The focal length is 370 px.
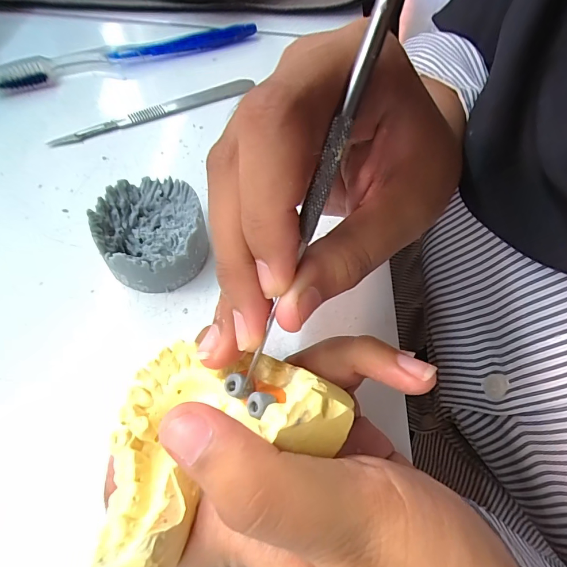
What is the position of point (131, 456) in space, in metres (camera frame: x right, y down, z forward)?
(-0.044, 0.050, 0.108)

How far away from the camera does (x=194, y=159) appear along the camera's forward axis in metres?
0.231

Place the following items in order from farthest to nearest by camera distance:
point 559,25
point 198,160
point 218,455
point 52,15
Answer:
point 52,15 > point 198,160 > point 559,25 > point 218,455

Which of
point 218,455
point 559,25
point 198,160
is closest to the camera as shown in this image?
point 218,455

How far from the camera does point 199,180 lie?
22.2cm

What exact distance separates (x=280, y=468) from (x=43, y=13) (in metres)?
0.395

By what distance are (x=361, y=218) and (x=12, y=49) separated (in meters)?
0.396

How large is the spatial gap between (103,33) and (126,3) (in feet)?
0.106

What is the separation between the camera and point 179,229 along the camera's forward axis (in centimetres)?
18.8

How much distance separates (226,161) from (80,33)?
1.091ft

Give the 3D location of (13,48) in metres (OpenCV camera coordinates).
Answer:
(-0.241, -0.209, 0.333)

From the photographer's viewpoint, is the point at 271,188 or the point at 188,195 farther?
the point at 188,195

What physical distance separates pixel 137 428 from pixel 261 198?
0.079 metres

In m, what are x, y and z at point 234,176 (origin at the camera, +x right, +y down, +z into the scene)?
(-0.012, -0.027, 0.095)

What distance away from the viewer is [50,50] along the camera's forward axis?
1.108 feet

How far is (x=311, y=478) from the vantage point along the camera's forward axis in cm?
8.1

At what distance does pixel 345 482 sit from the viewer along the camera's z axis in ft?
0.282

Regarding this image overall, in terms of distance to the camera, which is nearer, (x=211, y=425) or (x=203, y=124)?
(x=211, y=425)

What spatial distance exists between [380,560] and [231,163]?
98 mm

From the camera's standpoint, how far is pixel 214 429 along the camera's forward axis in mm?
84

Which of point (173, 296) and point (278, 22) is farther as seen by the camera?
point (278, 22)

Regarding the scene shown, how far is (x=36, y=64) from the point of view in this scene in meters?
0.249

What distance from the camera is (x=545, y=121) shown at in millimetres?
146
